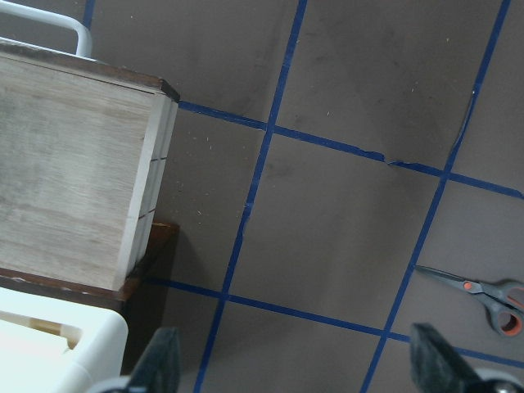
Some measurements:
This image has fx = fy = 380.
1. how much further does the gripper need to advance to be level with the white handle
A rough figure will do.
approx. 17 cm
2. From the wrist camera, does the white handle show up left or right of the gripper?
left
3. wrist camera vertical offset from the tool axis to the white handle
A rough figure will do.
up: 19 cm
